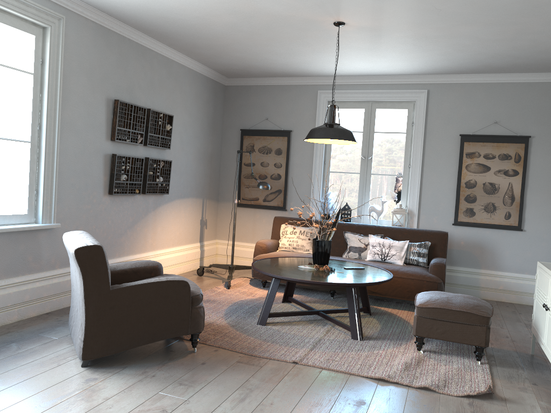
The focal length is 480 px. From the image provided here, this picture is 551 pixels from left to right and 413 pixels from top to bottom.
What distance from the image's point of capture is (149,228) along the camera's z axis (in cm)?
555

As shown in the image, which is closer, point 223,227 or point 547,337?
point 547,337

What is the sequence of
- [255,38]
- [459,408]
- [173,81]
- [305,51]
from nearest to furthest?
1. [459,408]
2. [255,38]
3. [305,51]
4. [173,81]

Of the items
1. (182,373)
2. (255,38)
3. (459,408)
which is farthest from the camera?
(255,38)

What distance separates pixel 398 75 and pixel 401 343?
3.61 metres

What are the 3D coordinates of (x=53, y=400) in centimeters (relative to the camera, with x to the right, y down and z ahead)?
(-120, 107, 258)

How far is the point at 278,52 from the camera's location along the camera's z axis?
5423 mm

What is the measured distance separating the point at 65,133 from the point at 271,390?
2883mm

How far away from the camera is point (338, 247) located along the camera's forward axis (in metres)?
5.84

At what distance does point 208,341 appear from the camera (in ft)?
12.0

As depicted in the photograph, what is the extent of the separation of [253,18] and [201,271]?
319 centimetres

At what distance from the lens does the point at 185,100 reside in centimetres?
607

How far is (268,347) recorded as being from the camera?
3.60 meters

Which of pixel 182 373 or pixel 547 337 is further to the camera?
pixel 547 337

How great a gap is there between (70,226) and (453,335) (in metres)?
3.41

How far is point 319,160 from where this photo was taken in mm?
6571

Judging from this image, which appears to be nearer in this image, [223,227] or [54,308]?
[54,308]

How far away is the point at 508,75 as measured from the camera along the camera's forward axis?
5.70 meters

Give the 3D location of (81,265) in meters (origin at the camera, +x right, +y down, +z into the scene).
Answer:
(-1.20, 0.39, 2.96)

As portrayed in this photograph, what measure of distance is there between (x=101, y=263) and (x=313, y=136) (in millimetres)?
2121

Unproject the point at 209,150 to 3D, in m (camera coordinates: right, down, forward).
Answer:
(-0.93, -0.74, 6.75)

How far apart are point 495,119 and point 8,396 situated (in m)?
5.63

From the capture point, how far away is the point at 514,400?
2955 millimetres
